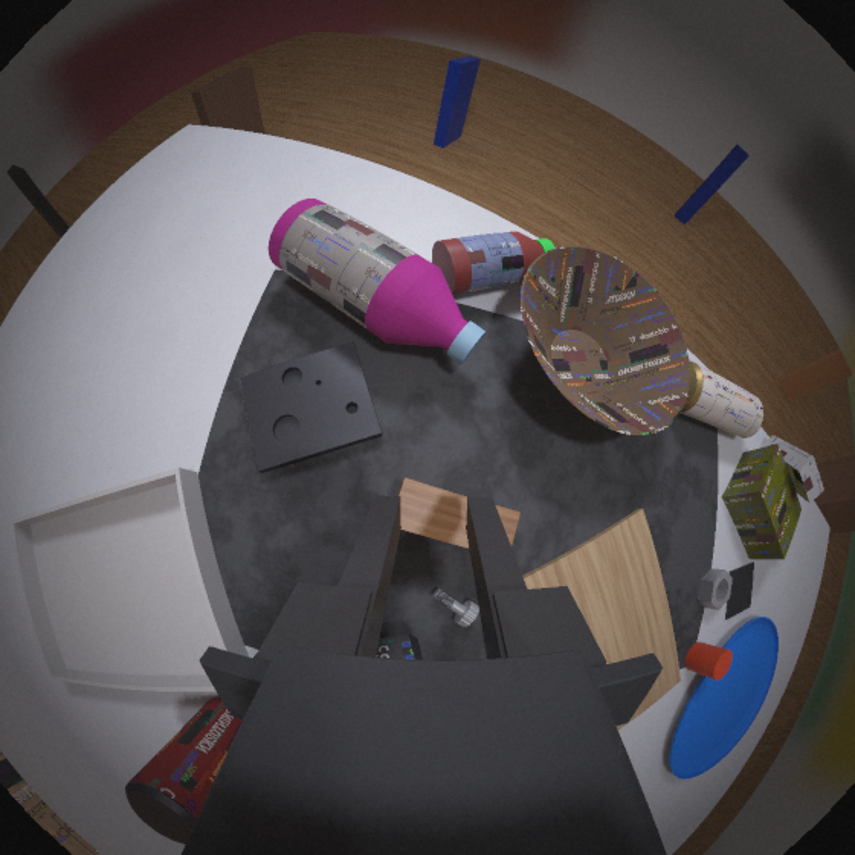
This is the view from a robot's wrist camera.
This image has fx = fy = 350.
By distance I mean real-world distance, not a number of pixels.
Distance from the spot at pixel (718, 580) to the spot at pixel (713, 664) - 89 mm
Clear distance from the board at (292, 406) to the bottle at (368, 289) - 14 mm
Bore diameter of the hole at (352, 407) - 9 mm
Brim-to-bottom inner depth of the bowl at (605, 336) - 60 mm
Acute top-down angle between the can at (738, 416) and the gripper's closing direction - 10°
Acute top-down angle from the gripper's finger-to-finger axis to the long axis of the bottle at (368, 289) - 36°
